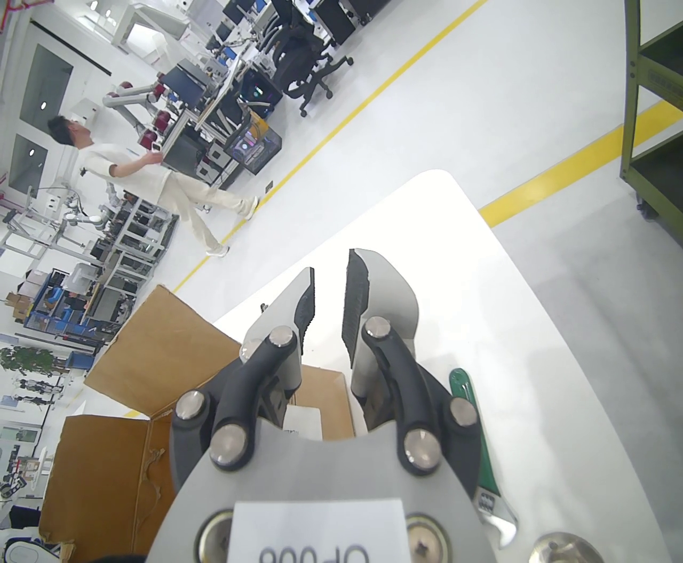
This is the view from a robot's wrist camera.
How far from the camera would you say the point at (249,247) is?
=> 88.7 inches.
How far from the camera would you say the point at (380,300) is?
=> 3.9 inches.
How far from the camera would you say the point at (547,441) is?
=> 8.1 inches.
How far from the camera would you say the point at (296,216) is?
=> 74.8 inches.
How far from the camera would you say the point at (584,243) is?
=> 28.0 inches.
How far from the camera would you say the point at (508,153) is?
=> 38.4 inches.
